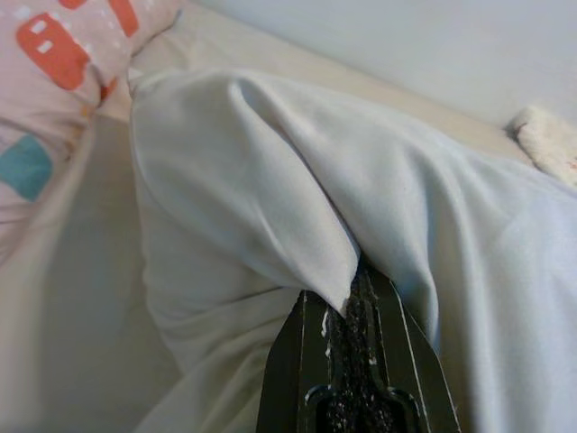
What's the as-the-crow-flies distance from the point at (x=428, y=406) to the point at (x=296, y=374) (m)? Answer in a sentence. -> The straight-line distance between the point at (x=428, y=406) and the point at (x=296, y=374) is 0.023 metres.
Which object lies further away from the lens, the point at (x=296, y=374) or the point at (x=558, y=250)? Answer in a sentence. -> Between the point at (x=296, y=374) and the point at (x=558, y=250), the greater distance from the camera belongs to the point at (x=558, y=250).
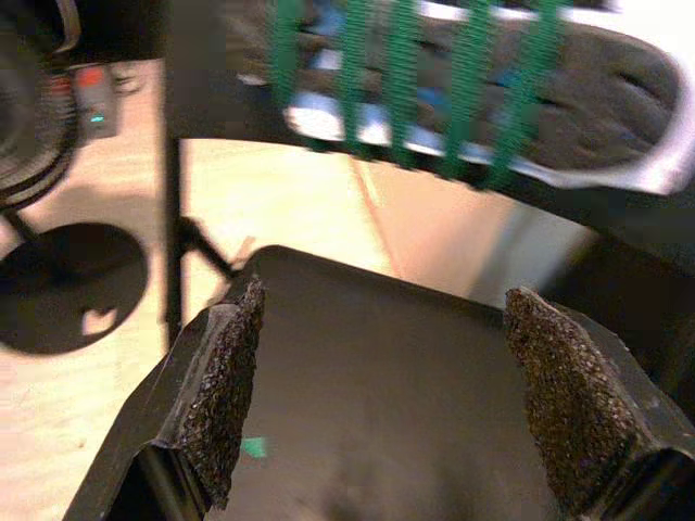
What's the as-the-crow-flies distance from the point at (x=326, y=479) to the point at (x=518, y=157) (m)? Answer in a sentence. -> The straight-line distance between the point at (x=326, y=479) and the point at (x=518, y=157) is 0.295 metres.
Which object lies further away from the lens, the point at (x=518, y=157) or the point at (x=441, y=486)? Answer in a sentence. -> Between the point at (x=518, y=157) and the point at (x=441, y=486), the greater distance from the camera belongs to the point at (x=441, y=486).
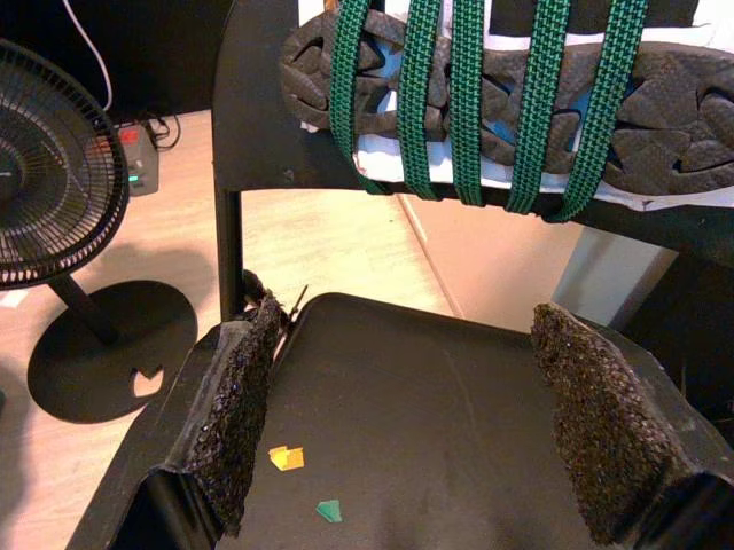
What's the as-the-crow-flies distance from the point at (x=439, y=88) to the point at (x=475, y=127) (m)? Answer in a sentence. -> The straight-line distance between the point at (x=439, y=88) and the point at (x=475, y=127) is 0.028 metres.
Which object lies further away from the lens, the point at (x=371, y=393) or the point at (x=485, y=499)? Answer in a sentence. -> Between the point at (x=371, y=393) and the point at (x=485, y=499), the greater distance from the camera belongs to the point at (x=371, y=393).
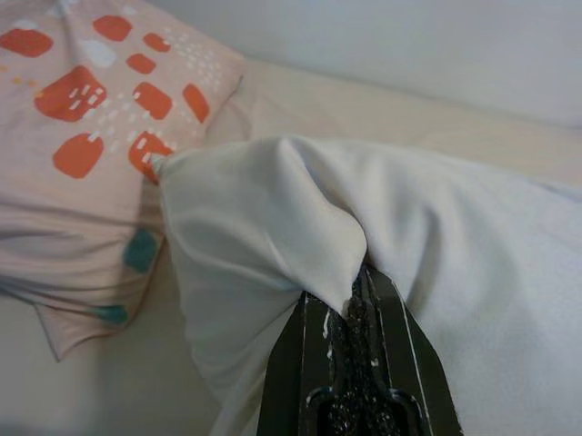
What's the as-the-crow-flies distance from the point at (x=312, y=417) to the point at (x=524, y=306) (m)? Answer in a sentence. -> The straight-line distance between the point at (x=312, y=417) and the point at (x=524, y=306) is 0.074 metres.
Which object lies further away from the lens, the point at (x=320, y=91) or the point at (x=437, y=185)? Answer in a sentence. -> Between the point at (x=320, y=91) and the point at (x=437, y=185), the greater distance from the camera belongs to the point at (x=320, y=91).
